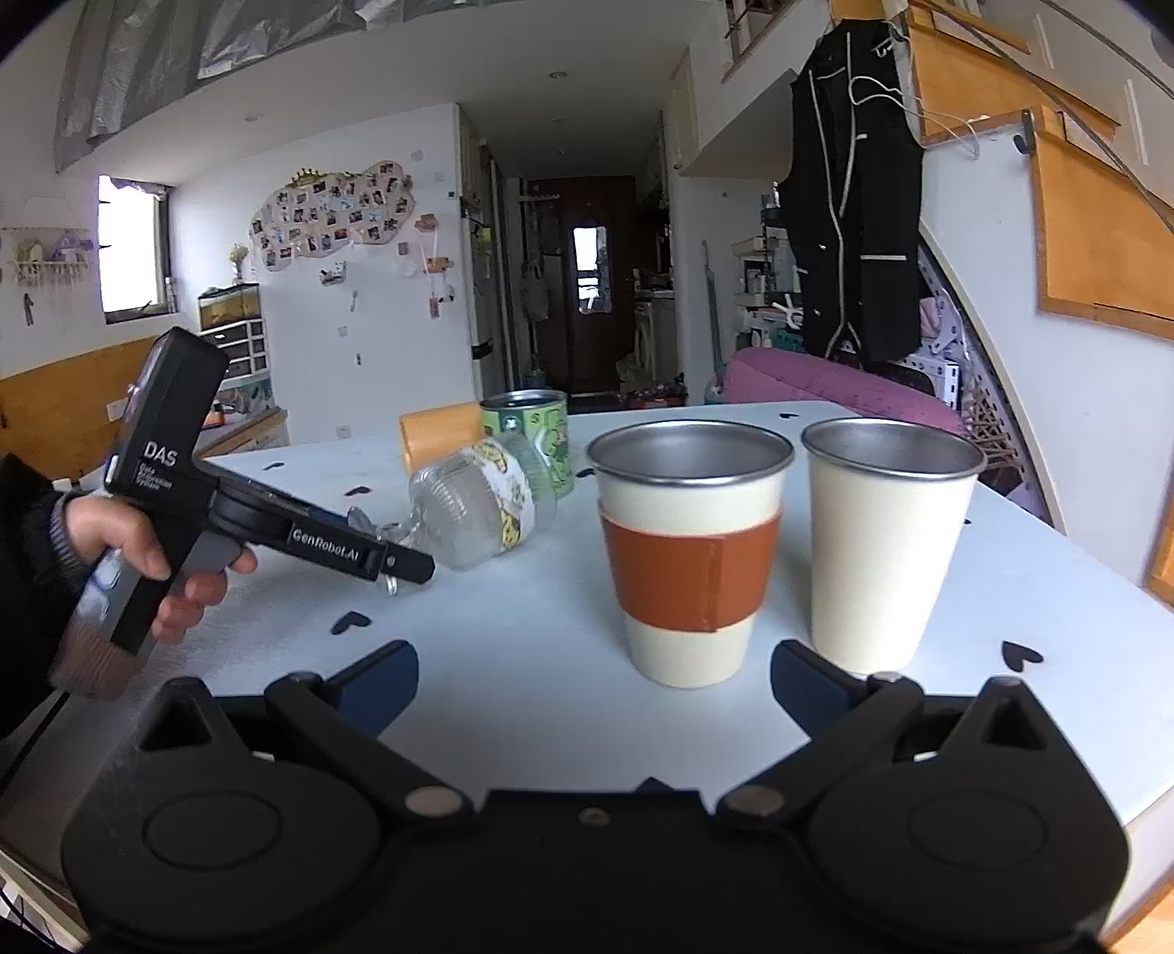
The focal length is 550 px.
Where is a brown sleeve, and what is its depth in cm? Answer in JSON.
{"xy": [690, 558], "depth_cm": 20.2}
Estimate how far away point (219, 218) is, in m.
2.16
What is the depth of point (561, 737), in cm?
21.6
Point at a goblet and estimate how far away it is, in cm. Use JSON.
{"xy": [478, 507], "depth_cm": 34.4}
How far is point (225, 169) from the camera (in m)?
2.05
